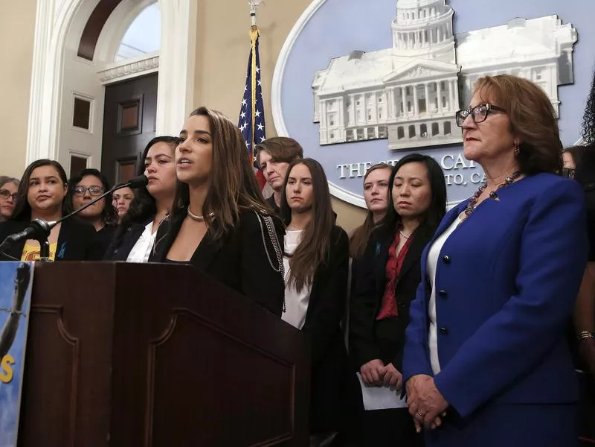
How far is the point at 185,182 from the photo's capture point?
1.73 meters

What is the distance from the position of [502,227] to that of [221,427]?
0.73 meters

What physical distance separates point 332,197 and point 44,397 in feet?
8.70

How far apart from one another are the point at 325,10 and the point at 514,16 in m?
1.18

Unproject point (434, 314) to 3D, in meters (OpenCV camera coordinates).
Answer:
(0.34, 0.22, 1.38)

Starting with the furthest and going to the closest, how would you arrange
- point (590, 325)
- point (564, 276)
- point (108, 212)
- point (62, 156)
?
point (62, 156), point (108, 212), point (590, 325), point (564, 276)

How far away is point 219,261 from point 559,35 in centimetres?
223

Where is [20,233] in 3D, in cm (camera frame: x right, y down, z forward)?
(-65, 2, 131)

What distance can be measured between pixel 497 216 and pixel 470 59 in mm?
2027

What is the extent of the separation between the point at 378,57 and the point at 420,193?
5.01ft

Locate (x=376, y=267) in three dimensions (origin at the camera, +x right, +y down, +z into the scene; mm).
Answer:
(291, 160, 2061)

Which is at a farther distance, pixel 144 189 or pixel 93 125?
pixel 93 125

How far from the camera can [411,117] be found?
319 centimetres

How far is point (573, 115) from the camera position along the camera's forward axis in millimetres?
2725

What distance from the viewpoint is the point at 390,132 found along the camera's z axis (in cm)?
327

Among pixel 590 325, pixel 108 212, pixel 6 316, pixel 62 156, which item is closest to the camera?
pixel 6 316

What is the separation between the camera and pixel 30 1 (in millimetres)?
5332

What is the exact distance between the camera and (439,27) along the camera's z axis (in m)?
3.13

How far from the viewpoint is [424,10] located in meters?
3.20

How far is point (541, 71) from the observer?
9.19ft

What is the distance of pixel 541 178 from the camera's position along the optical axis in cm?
128

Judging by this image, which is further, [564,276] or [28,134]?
[28,134]

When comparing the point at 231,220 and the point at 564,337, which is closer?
the point at 564,337
